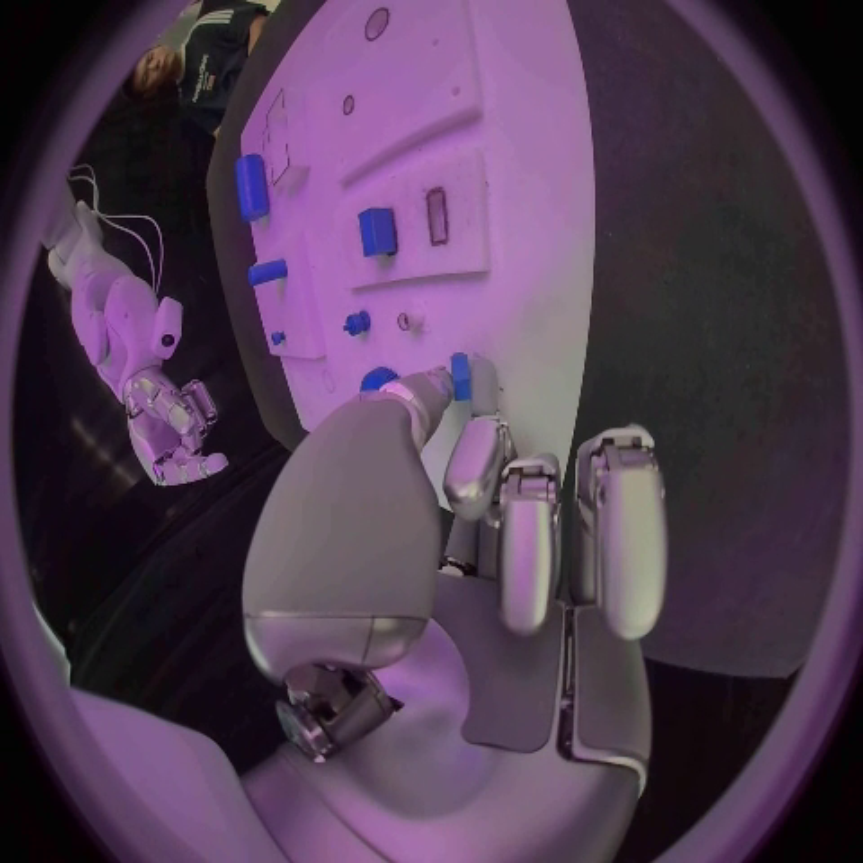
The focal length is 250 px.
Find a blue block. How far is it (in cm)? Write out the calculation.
Position in the image: (376, 225)
Edges: (376, 208), (380, 255)
Span in the image = √((380 - 376)² + (255 - 208)²) = 47 px
Real span ≈ 2.3 cm
Depth = focal length × real span / span in the image = 250 × 2.3 / 47 = 12.2 cm
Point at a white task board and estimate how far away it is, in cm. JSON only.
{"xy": [502, 279], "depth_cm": 11.7}
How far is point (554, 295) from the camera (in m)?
0.106
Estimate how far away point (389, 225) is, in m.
0.124
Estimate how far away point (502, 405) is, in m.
0.150
